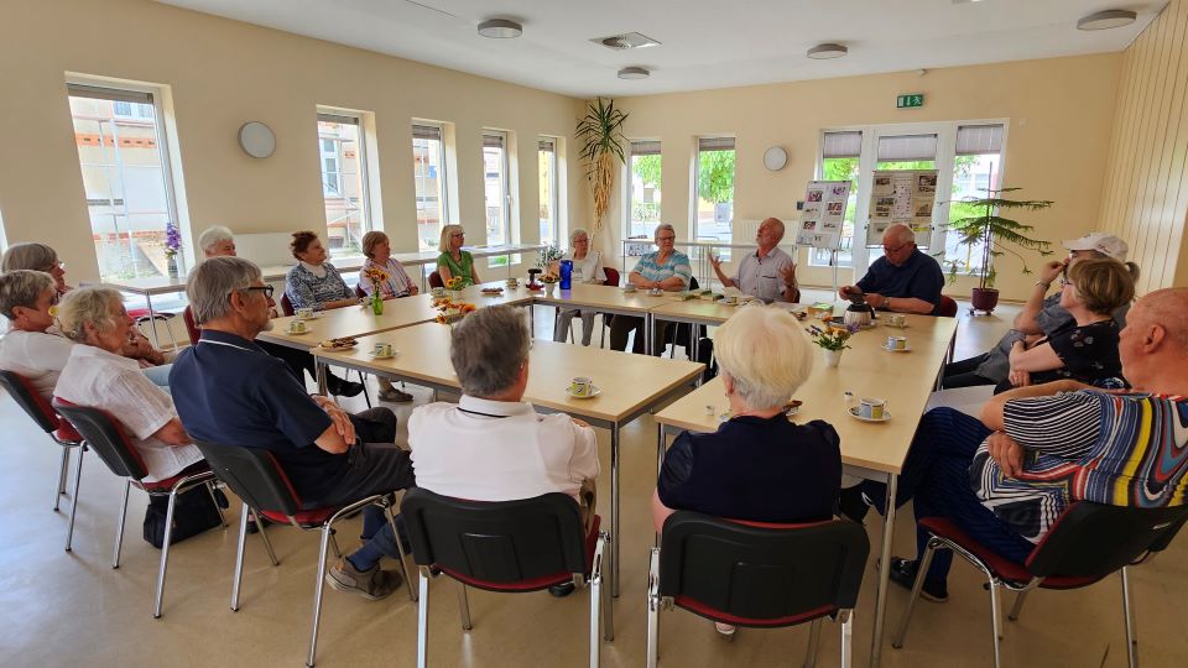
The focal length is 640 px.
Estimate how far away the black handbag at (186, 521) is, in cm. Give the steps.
Opposite edges: (142, 525), (229, 505)
Physical span ~ 37.3 cm
Span in pixels = sqrt((229 - 142)**2 + (525 - 505)**2) = 89 px
Depth = focal length * physical span / span in pixels = 640 * 37.3 / 89 = 268.2 cm
